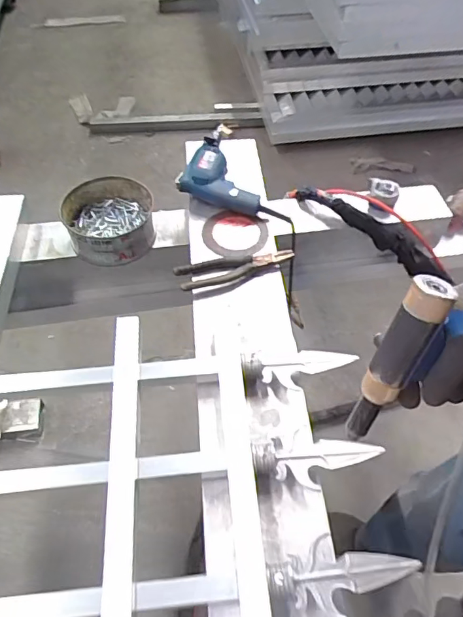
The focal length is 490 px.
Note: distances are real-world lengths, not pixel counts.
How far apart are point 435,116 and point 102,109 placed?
5.246ft

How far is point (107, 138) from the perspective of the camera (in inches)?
90.58

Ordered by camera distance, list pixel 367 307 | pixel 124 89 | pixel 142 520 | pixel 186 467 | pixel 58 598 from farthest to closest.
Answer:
pixel 124 89 → pixel 367 307 → pixel 142 520 → pixel 186 467 → pixel 58 598

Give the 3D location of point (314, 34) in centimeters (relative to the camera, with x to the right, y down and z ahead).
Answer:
(35.8, -117.7, 210.2)

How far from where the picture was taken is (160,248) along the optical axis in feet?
3.10

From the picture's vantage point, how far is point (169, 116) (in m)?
2.40

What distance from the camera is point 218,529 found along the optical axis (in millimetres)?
578

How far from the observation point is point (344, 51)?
149.0cm

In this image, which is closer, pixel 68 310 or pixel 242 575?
pixel 242 575

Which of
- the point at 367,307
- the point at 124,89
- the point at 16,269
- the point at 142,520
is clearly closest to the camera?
the point at 16,269

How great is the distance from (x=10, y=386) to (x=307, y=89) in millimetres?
1983

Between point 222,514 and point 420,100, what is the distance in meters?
2.21

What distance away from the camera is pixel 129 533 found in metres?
0.55

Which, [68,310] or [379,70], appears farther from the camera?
[379,70]

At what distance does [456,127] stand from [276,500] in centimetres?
207.8

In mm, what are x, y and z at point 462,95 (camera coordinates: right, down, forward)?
(1026, -947, 2174)

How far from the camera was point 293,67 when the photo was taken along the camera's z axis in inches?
85.66

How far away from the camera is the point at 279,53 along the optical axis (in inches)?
86.70

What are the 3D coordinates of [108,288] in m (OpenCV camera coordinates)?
(-0.251, -0.041, 1.005)

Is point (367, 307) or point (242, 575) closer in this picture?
point (242, 575)

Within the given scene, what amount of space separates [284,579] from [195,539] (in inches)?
28.52

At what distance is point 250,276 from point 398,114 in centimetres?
164.2

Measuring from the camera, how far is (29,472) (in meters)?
0.59
